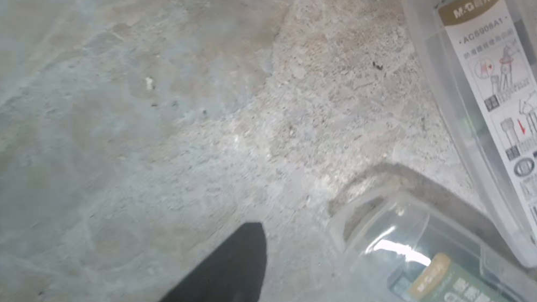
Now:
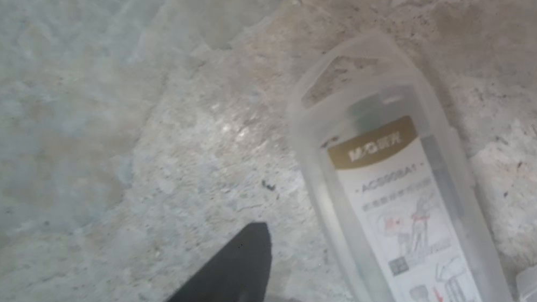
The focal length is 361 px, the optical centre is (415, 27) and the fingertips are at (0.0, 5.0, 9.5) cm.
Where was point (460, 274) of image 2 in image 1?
out of view
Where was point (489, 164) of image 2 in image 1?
out of view
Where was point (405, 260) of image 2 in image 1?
[496, 97]
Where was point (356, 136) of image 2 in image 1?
out of view
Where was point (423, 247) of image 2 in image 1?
[509, 86]
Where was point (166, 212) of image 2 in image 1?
[298, 95]
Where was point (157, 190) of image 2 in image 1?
[291, 76]
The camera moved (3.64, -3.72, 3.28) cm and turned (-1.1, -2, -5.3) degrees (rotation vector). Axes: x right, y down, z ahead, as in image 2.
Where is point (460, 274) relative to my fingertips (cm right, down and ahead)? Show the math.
Same point in image 1: out of view, so can't triangulate
Depth ≈ 10.8 cm
Right of the camera ≈ 1.4 cm
Down from the camera ≈ 6.9 cm
Offset = (right, down, depth) - fingertips = (1.4, 6.9, 10.8) - (0.0, 5.0, 9.5) = (1.4, 1.9, 1.3) cm
Between the fingers? no
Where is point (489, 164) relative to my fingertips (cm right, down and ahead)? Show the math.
Same point in image 1: out of view, so can't triangulate
Depth ≈ 12.0 cm
Right of the camera ≈ 2.5 cm
Down from the camera ≈ 4.2 cm
Offset = (right, down, depth) - fingertips = (2.5, 4.2, 12.0) - (0.0, 5.0, 9.5) = (2.5, -0.8, 2.5) cm
Between the fingers? no
